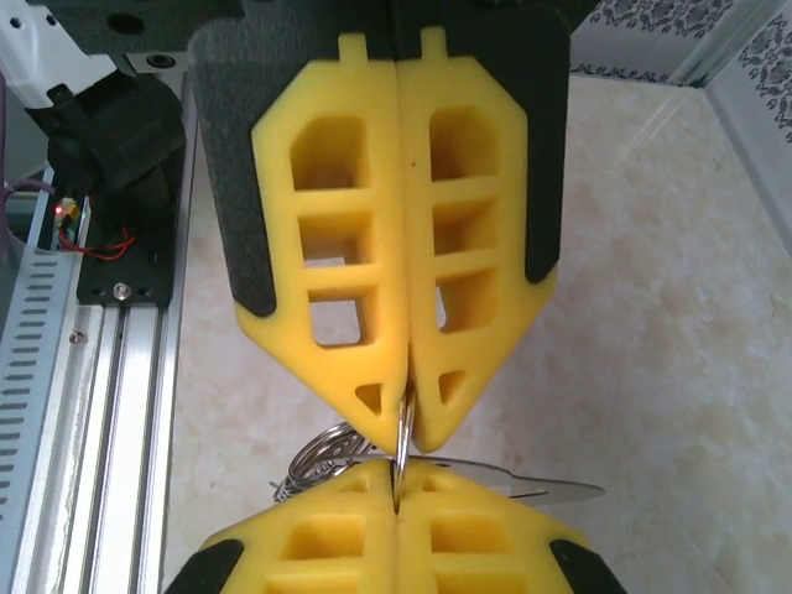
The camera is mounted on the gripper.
**Suppose a gust pushed the rail @ (110, 408) leftward in the camera's view. Would that bring it nearer to the flat silver blade @ (532, 485) side to side? Format: JSON**
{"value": "no"}

**Suppose the camera were aimed squarely at the flat silver blade @ (532, 485). Which way, right or left, should it pan to center the rail @ (110, 408)? Format: JSON**
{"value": "left"}

